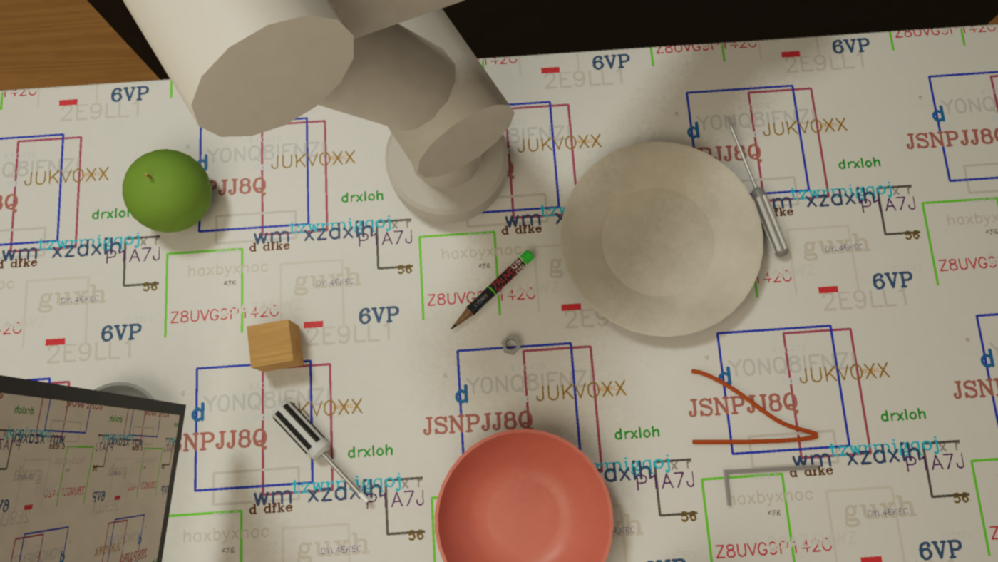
> Depth reading at the block at (274, 345)? A rough figure will do.
Roughly 28 inches
> What's the camera's distance to the hex key at (760, 471)? A rough figure will do.
Roughly 28 inches
> what depth is the screwdriver at (764, 208) at
A rough figure will do.
Roughly 30 inches
> distance the hex key at (760, 471) and the screwdriver at (764, 208)
A rough figure will do.
Roughly 10 inches
